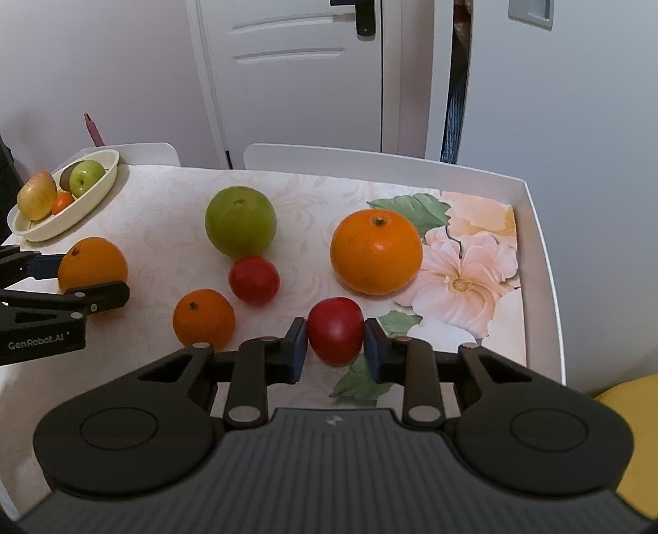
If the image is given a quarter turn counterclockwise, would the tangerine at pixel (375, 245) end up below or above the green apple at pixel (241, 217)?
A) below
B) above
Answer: B
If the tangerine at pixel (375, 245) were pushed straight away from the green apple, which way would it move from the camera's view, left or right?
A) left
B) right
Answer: B
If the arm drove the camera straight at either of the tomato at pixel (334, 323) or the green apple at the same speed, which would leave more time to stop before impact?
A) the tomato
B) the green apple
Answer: B
